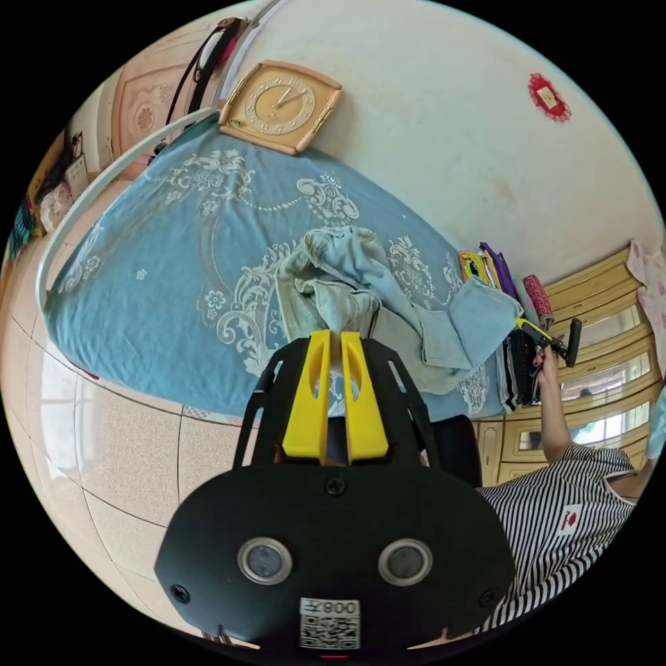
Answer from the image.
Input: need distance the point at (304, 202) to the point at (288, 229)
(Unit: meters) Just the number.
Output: 0.149
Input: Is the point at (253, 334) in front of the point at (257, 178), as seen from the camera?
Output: yes
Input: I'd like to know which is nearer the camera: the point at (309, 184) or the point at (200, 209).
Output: point at (200, 209)
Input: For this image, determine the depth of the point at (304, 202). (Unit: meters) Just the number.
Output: 0.531
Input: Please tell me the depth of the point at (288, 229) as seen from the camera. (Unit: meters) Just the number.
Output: 0.478
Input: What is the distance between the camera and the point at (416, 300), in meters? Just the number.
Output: 0.674
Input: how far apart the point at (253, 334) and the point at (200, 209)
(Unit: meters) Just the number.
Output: 0.368
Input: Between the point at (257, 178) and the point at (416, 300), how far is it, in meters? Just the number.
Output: 0.688
